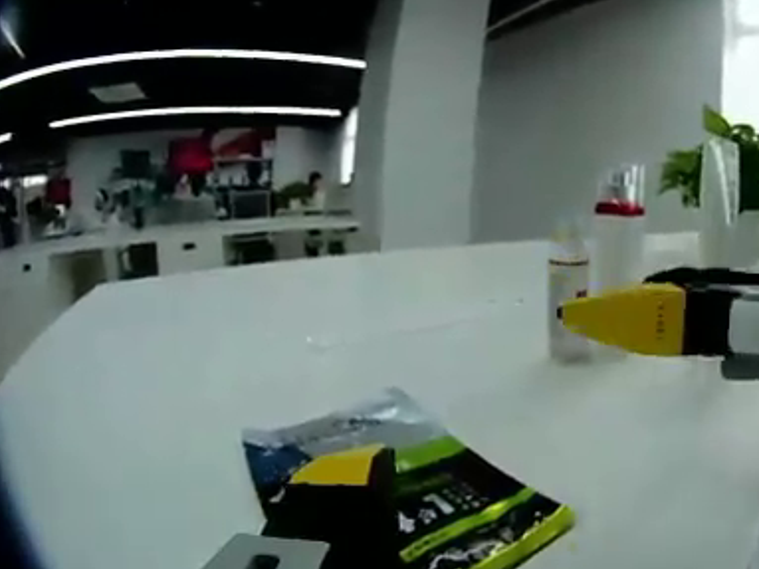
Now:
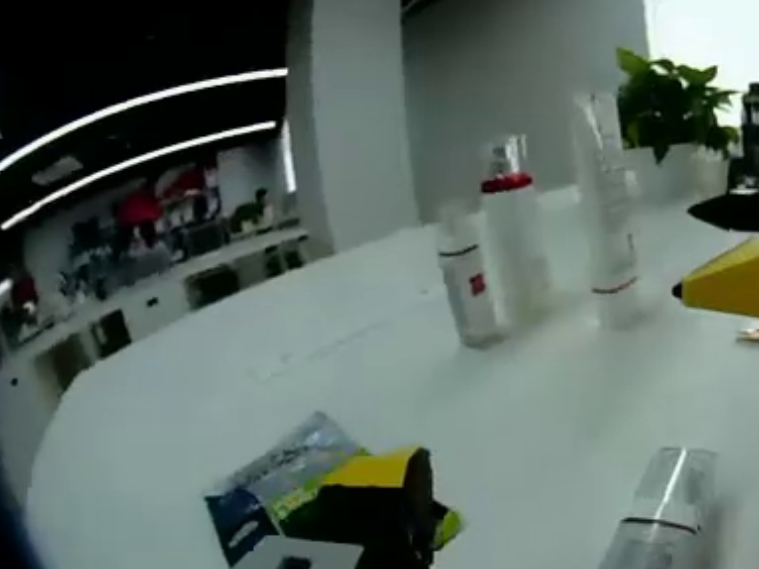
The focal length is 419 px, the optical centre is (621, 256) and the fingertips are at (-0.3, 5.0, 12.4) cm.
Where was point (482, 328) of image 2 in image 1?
[576, 344]
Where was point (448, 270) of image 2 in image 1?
[556, 279]
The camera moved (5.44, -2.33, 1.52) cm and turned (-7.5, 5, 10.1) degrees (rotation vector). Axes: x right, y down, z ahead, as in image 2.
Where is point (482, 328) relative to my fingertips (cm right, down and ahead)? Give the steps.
Match in image 1: (576, 344)
Lens distortion: too large to triangulate
Depth ≈ 31.8 cm
Right of the camera ≈ -11.0 cm
Down from the camera ≈ 5.7 cm
From the fingertips = (right, down, depth) - fingertips = (-11.0, 5.7, 31.8) - (-0.3, 5.0, 12.4) = (-10.7, 0.7, 19.4) cm
Would the fingertips close on that exact spot? no
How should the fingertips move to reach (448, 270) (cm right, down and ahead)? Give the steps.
Match in image 1: (556, 279)
Lens distortion: too large to triangulate
Depth ≈ 30.4 cm
Right of the camera ≈ -13.3 cm
Down from the camera ≈ 1.1 cm
From the fingertips = (right, down, depth) - fingertips = (-13.3, 1.1, 30.4) - (-0.3, 5.0, 12.4) = (-13.0, -3.9, 18.0) cm
Would the fingertips close on that exact spot? no
